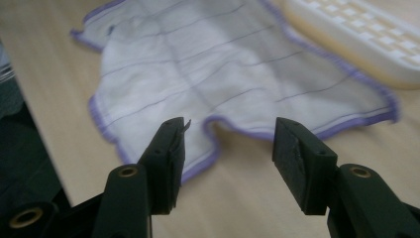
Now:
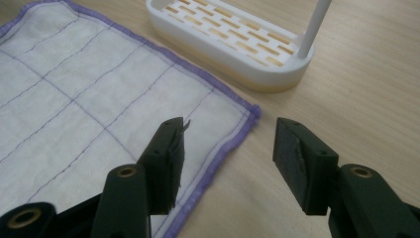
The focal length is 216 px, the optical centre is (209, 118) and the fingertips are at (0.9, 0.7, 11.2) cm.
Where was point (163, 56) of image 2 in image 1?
[295, 39]
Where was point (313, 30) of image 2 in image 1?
out of view
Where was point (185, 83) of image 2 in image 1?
[315, 68]
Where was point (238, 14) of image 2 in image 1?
[372, 11]
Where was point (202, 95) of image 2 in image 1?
[333, 81]
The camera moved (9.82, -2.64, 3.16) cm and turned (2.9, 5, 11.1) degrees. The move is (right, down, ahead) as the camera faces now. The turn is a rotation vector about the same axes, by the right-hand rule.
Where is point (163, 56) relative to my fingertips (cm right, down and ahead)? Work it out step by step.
Match in image 1: (295, 39)
Lens distortion: small
Corrected for the turn = (295, 39) rotated by (-2.9, -5, -11.1) degrees = (258, 41)
Shift in x = 258 - 163 = 95 px
Pixels from centre = 258 - 209 = 49 px
Depth = (focal length * move right - pixels from centre * move ahead) / shift = (216 * 9.82 - 49 * 3.16) / 95 = (2121.12 - 154.84) / 95 = 1966.28 / 95 = 20.7 cm
Right of the camera = (x - centre x) * depth / focal length = (163 - 209) * 20.7 / 216 = -4.4 cm
Down from the camera = (y - centre y) * depth / focal length = (56 - 118) * 20.7 / 216 = -5.9 cm
Offset = (right, down, depth) - fingertips = (-4.4, -5.9, 20.7) - (0.9, 0.7, 11.2) = (-5.3, -6.6, 9.5) cm
Between the fingers? no
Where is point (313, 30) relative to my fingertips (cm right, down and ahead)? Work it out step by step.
Match in image 1: out of view, so can't triangulate
Estimated depth ~ 14.1 cm
Right of the camera = (x - centre x) * depth / focal length = (313 - 209) * 14.1 / 216 = 6.8 cm
Down from the camera = (y - centre y) * depth / focal length = (30 - 118) * 14.1 / 216 = -5.7 cm
Offset = (right, down, depth) - fingertips = (6.8, -5.7, 14.1) - (0.9, 0.7, 11.2) = (5.9, -6.4, 2.9) cm
Between the fingers? no
